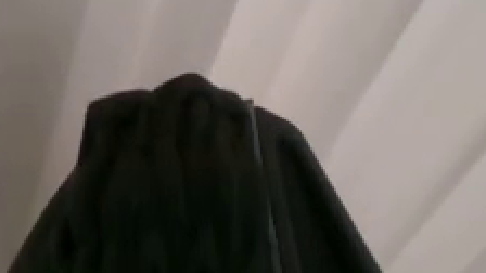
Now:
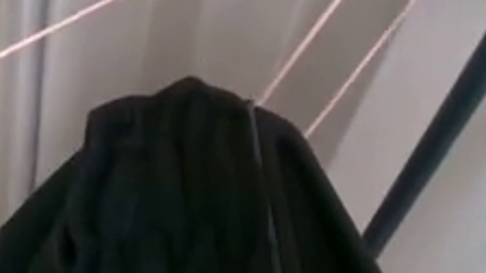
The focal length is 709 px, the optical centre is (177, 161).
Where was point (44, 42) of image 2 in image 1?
out of view
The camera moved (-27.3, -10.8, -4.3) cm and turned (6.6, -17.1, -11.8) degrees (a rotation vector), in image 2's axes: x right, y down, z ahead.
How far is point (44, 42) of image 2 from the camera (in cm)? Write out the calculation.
Same point in image 1: out of view, so can't triangulate
Estimated depth ≈ 90.3 cm
